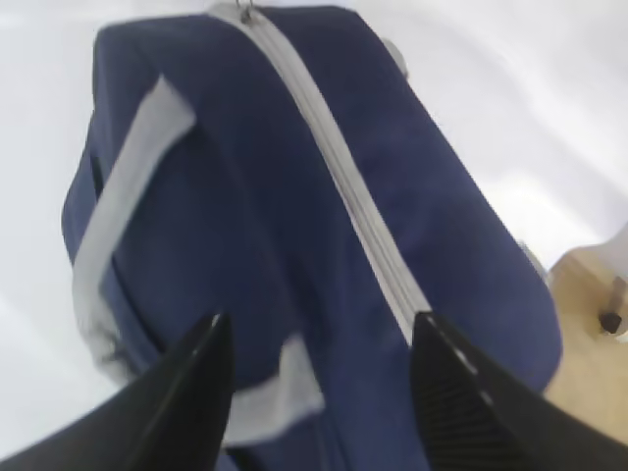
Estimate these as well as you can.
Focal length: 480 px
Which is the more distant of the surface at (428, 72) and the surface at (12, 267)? The surface at (428, 72)
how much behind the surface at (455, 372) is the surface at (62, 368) 9.4 inches
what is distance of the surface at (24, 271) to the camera 13.3 inches
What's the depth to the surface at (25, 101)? 14.4 inches
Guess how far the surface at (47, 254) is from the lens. 13.5 inches
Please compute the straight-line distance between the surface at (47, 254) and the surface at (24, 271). 0.7 inches
